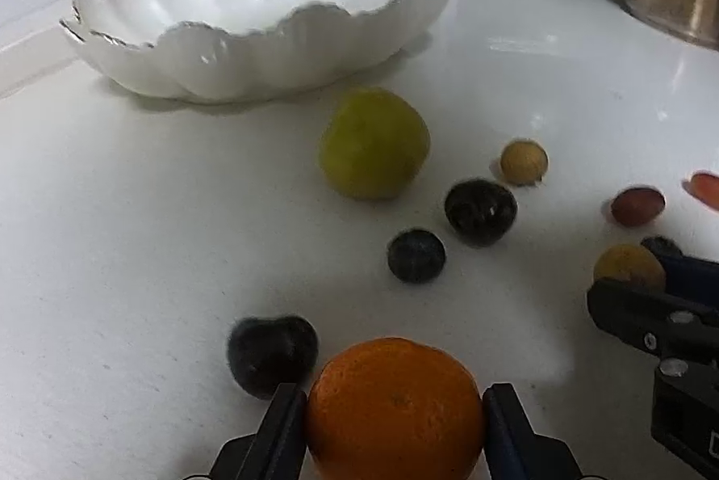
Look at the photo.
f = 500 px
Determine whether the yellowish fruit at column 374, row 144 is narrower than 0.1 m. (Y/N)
Y
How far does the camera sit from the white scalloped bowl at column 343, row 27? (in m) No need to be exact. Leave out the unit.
0.23
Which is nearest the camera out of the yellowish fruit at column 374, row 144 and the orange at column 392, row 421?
orange
